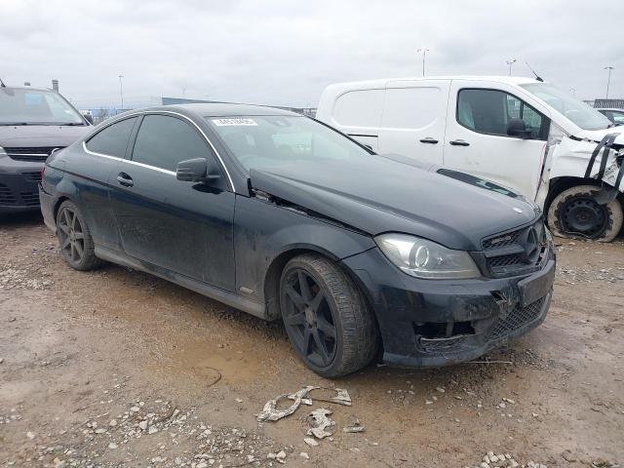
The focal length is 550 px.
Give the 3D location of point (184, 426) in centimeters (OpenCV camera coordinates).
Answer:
(-63, 95, 271)

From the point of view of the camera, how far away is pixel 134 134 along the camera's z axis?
4418 millimetres

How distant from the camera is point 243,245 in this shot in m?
3.36

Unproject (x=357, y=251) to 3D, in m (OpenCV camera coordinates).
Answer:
(0.23, 0.09, 2.83)

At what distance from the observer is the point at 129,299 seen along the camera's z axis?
444 centimetres

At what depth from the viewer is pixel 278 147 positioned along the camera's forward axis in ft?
12.8

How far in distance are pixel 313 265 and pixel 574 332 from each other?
2.04m

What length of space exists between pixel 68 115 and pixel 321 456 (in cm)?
728

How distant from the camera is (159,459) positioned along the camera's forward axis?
246 centimetres

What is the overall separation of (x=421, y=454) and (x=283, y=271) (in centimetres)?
126

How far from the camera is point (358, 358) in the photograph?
2918mm

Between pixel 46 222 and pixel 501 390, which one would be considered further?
pixel 46 222

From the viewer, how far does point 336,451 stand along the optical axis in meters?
2.52

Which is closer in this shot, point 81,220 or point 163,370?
point 163,370

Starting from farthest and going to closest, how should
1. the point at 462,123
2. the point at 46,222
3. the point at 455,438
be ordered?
the point at 462,123 → the point at 46,222 → the point at 455,438

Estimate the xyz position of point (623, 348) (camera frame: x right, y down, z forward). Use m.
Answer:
(2.01, 0.74, 3.54)

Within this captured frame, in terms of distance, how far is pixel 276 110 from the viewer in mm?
4566

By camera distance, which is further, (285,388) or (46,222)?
(46,222)

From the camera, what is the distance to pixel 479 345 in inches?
111

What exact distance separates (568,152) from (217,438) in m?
5.13

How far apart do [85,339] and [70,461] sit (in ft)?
4.46

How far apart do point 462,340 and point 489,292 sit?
281 mm

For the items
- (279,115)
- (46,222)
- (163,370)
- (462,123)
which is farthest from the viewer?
(462,123)
